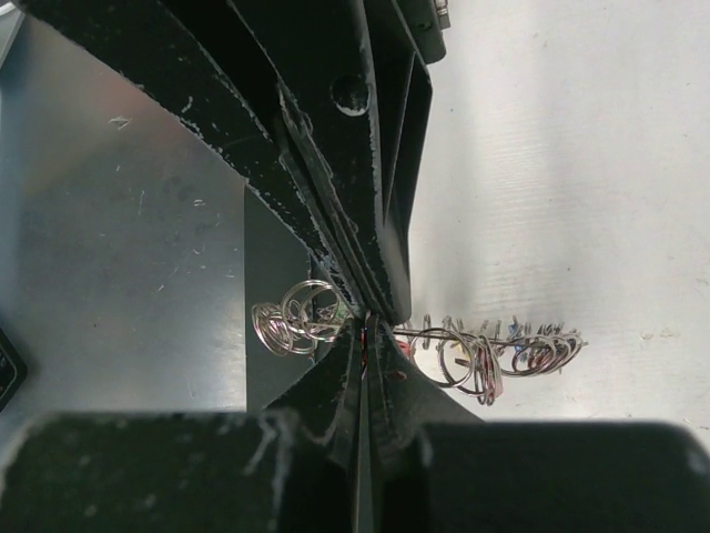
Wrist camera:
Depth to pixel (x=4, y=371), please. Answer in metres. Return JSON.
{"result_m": 0.510}
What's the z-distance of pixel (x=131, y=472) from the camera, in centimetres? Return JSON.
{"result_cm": 3.1}
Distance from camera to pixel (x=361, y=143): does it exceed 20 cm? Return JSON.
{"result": false}
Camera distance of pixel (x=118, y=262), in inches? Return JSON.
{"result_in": 19.3}
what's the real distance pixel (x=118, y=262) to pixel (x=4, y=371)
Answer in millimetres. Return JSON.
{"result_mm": 173}
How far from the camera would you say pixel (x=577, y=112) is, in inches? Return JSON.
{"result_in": 14.0}
